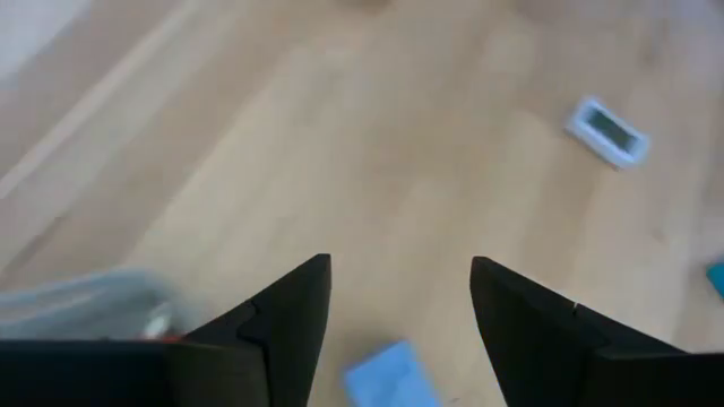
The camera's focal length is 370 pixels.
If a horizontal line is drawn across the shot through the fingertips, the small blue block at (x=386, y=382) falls below it.
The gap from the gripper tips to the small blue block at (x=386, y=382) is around 131mm.
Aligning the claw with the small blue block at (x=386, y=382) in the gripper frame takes 2mm right and 113mm down.
